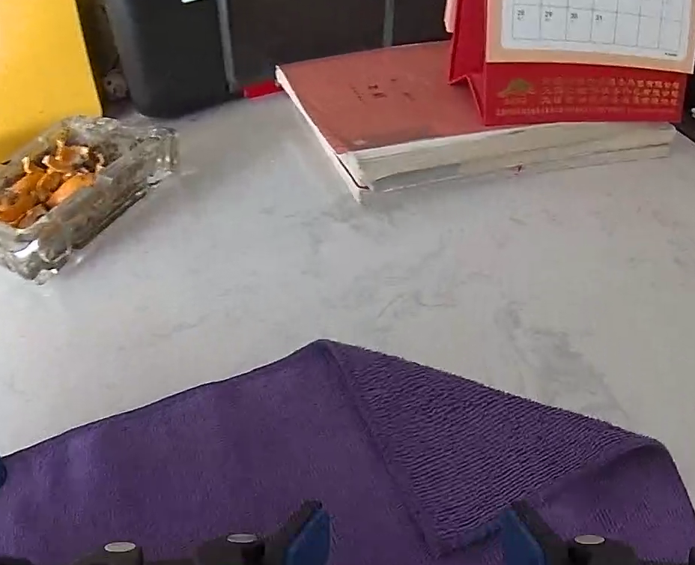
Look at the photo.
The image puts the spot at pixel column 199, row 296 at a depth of 29.1 cm.
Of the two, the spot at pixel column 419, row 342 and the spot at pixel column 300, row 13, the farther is the spot at pixel column 300, row 13.
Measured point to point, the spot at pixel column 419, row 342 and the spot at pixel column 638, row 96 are 25.8 cm apart.
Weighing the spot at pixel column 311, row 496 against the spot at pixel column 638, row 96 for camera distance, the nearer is the spot at pixel column 311, row 496.
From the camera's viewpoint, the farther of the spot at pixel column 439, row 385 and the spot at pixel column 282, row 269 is the spot at pixel column 282, row 269.
